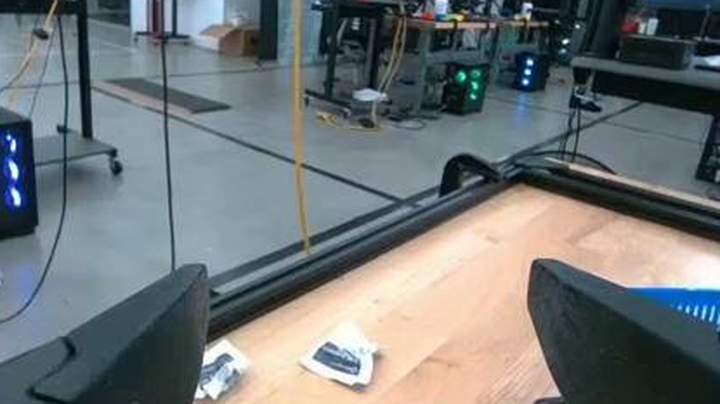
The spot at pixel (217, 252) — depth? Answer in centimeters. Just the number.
186.7
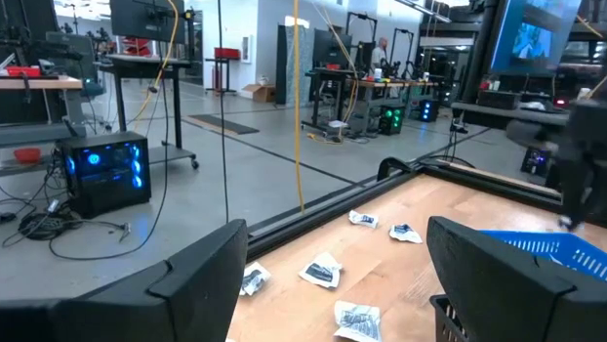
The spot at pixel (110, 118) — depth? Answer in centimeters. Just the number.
321.8
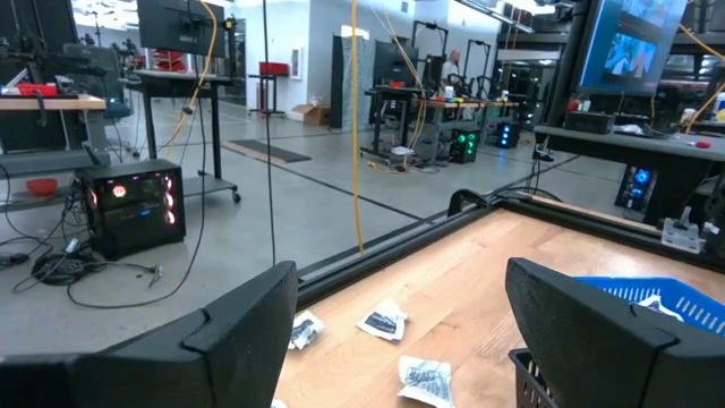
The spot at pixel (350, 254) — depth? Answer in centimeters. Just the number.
192.9
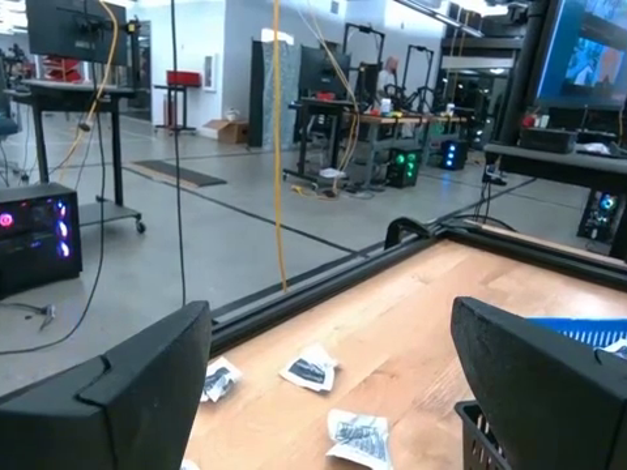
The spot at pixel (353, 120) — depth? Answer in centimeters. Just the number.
373.7
